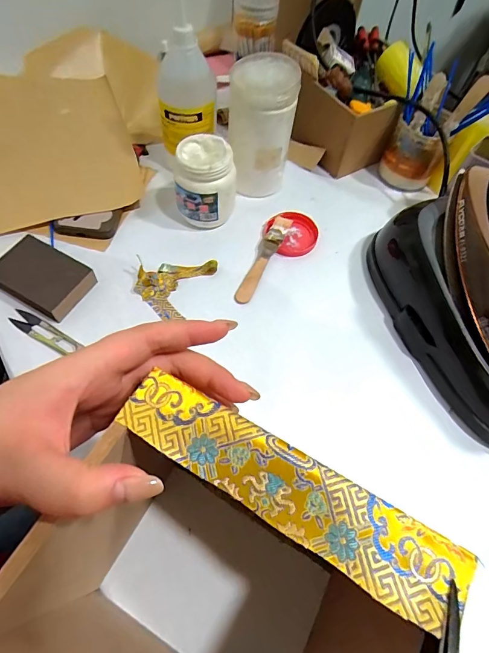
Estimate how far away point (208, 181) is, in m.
0.436
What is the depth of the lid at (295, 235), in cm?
49.4
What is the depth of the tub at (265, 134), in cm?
48.6
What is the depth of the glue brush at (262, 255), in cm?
46.8
